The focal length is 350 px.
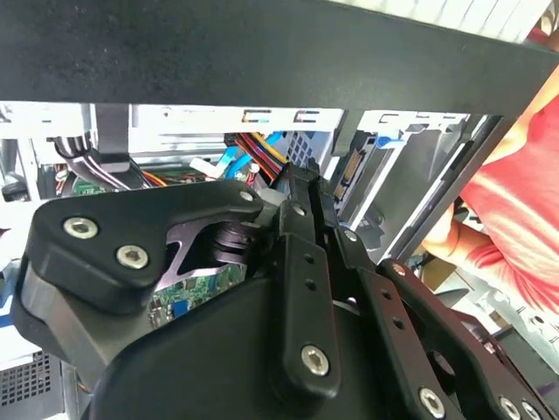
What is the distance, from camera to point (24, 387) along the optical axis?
0.246m

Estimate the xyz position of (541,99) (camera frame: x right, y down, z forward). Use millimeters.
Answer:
(368, -151, 479)

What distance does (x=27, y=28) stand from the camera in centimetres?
7.6

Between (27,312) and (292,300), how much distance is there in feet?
0.190

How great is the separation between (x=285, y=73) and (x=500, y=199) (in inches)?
27.81

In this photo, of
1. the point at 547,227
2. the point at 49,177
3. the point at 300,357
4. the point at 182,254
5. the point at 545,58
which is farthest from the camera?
the point at 547,227

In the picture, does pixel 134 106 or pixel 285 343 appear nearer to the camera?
pixel 285 343

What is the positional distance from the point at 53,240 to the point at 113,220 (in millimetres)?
14

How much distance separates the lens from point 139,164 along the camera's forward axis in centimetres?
31.2

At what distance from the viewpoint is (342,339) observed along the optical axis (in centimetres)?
8.3

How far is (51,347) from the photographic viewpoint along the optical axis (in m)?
0.075

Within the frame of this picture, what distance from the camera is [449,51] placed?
0.142 meters

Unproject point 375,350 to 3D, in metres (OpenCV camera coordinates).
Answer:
(0.023, 0.034, 0.082)

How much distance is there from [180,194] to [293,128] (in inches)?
2.41

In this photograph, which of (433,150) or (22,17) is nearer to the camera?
(22,17)

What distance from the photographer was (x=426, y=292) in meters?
0.115

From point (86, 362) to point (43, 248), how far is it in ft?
0.077

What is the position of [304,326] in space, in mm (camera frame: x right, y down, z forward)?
(5, 25, 72)

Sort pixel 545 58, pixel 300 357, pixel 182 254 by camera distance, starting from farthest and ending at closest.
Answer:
1. pixel 545 58
2. pixel 182 254
3. pixel 300 357

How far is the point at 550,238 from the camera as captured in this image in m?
0.617

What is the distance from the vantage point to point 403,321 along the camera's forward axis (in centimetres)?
8.9

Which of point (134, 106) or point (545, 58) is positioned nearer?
point (134, 106)
